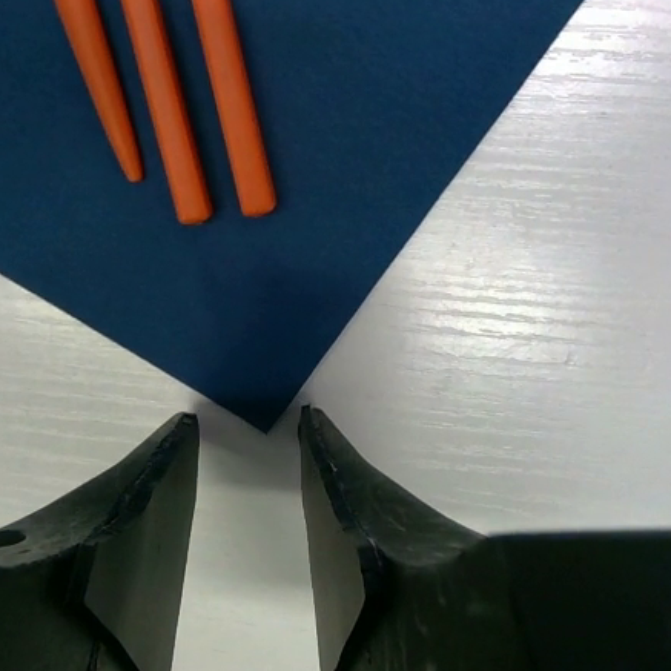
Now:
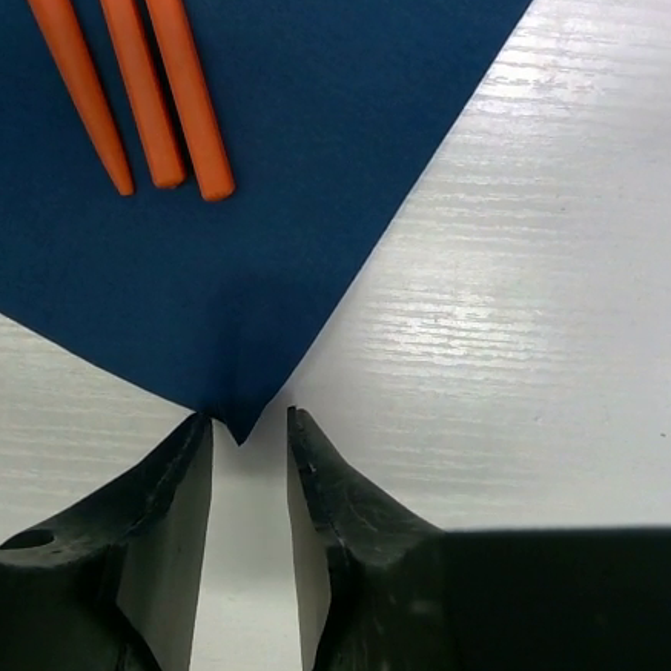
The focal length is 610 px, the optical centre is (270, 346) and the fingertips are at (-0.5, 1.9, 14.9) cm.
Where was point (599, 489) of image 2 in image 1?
[641, 487]
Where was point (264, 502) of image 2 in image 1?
[278, 501]
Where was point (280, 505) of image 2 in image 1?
[294, 505]
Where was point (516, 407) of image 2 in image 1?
[552, 403]
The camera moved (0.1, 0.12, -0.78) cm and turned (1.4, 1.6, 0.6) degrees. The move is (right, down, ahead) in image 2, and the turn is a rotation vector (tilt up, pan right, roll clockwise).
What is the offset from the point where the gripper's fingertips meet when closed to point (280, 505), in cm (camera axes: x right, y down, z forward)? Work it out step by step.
Same point in image 1: (294, 505)
Lens distortion: too large to triangulate
Depth by eye ≈ 16.8 cm
Right of the camera = (x - centre x) × depth / focal length = (280 - 270) × 16.8 / 610 = 0.3 cm
Down from the camera = (y - centre y) × depth / focal length = (505 - 346) × 16.8 / 610 = 4.4 cm
From the fingertips = (right, down, depth) - fingertips = (0.3, 4.4, 16.8) - (-0.5, 1.9, 14.9) = (0.8, 2.5, 1.9) cm
Between the fingers? no
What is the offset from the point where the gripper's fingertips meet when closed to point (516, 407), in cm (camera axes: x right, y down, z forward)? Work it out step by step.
Same point in image 1: (552, 403)
Lens distortion: small
With the camera's turn undone = (552, 403) rotated by (-1.4, -1.6, -0.6) degrees = (533, 414)
Disparity in x = 533 - 516 = 17 px
Pixels from centre = 533 - 270 = 263 px
Depth = (focal length × move right - pixels from centre × move ahead) / disparity = (610 × 0.1 - 263 × (-0.78)) / 17 = (61 - (-205.14)) / 17 = 266.14 / 17 = 15.7 cm
Right of the camera = (x - centre x) × depth / focal length = (516 - 270) × 15.7 / 610 = 6.3 cm
Down from the camera = (y - centre y) × depth / focal length = (407 - 346) × 15.7 / 610 = 1.6 cm
From the fingertips = (right, down, depth) - fingertips = (6.3, 1.6, 15.7) - (-0.5, 1.9, 14.9) = (6.8, -0.3, 0.8) cm
Between the fingers? no
